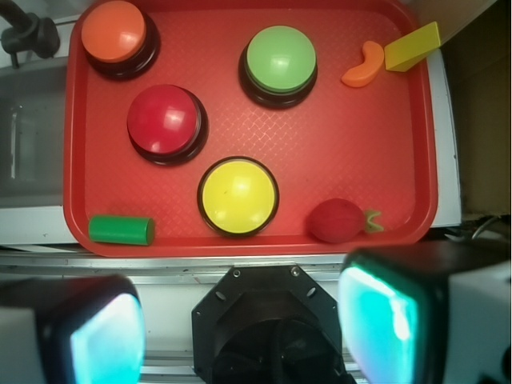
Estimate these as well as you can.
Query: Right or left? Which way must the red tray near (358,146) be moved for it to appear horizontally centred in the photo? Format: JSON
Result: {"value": "left"}
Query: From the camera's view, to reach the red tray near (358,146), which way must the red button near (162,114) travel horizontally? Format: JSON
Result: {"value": "right"}
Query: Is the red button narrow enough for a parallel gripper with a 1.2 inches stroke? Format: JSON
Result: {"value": false}
